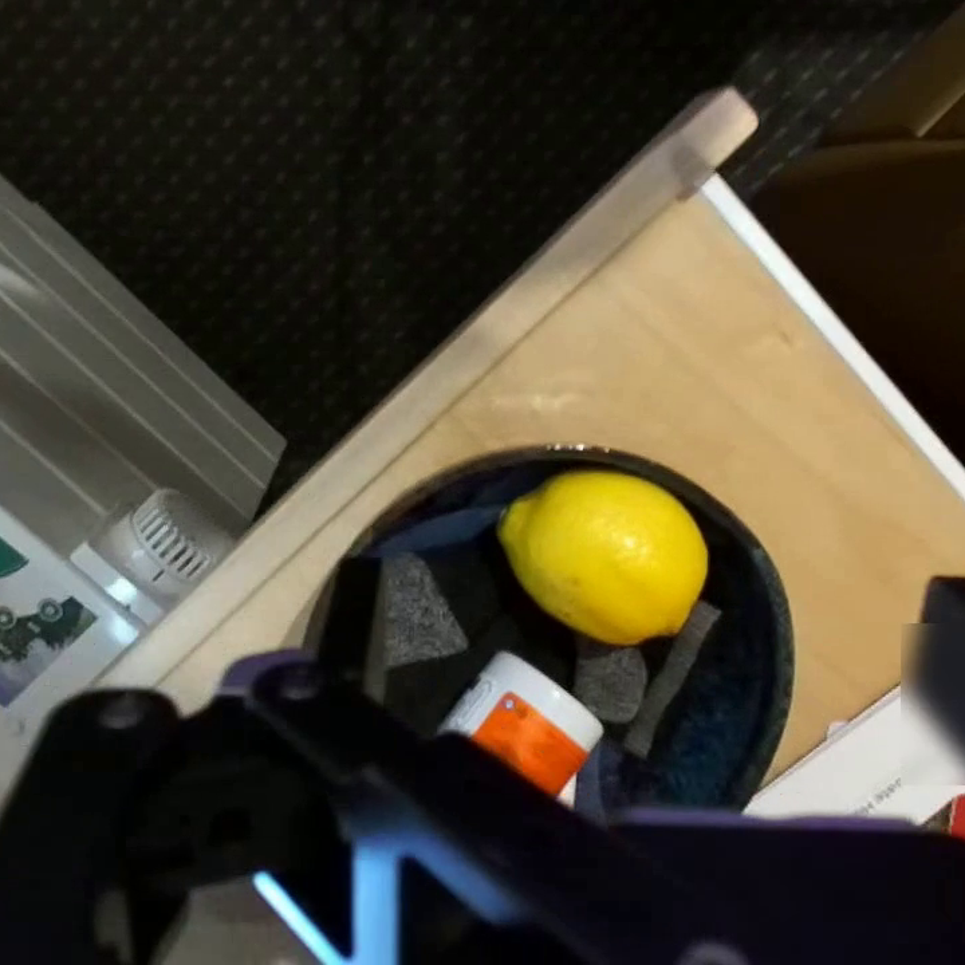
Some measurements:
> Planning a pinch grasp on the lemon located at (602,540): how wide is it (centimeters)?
7.2 cm.
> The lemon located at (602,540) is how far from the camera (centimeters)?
34.3 cm.
